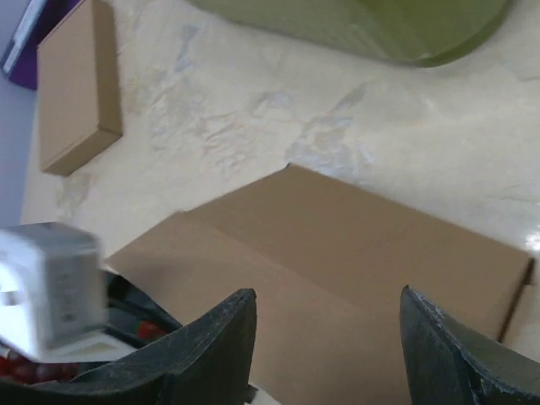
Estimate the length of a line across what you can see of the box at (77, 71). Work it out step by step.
Real size: about 21.1 cm
Opposite edges: (75, 6), (82, 165)
Apparent size = sqrt((82 - 75)^2 + (165 - 6)^2) = 159 px
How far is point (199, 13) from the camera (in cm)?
46.0
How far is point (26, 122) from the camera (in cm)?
65.1
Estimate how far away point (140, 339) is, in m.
0.190
